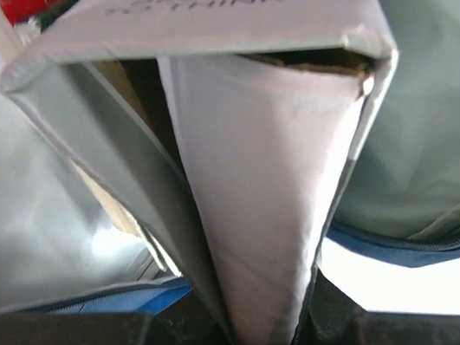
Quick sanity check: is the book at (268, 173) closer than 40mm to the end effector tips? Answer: No
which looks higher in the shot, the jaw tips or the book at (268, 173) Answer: The book at (268, 173)
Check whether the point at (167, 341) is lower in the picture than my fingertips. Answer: Yes
